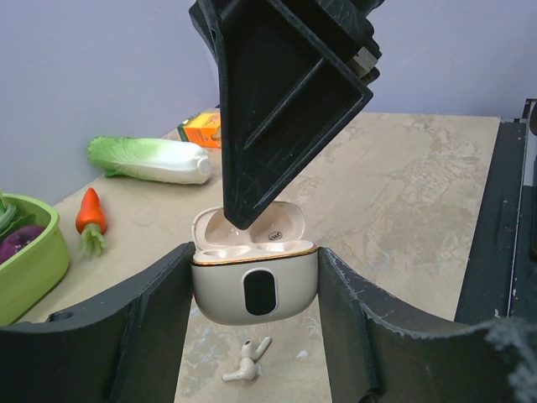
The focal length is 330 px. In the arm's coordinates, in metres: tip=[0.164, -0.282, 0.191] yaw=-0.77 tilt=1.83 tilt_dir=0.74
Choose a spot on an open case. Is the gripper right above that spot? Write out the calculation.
Open case: pixel (225, 295)
Going straight down, the gripper lands at: (255, 258)
Gap right in the image ≈ -0.010 m
Gap up in the image ≈ -0.024 m
Image right, in the arm's axes = (cos(yaw), sin(yaw)) = (cos(-0.77), sin(-0.77)) = (0.718, -0.696)
Image up, in the arm's axes = (-sin(yaw), cos(yaw)) = (0.696, 0.718)
Move = gap right * image right + gap up * image up = -0.010 * (0.718, -0.696) + (-0.024) * (0.696, 0.718) = (-0.024, -0.010) m
Goal = tip + move = (0.164, -0.282) + (-0.024, -0.010) = (0.140, -0.292) m
Length of the move = sqrt((-0.024)^2 + (-0.010)^2) = 0.026 m
Lined up (within 0.02 m)? 0.026 >= 0.02, so no
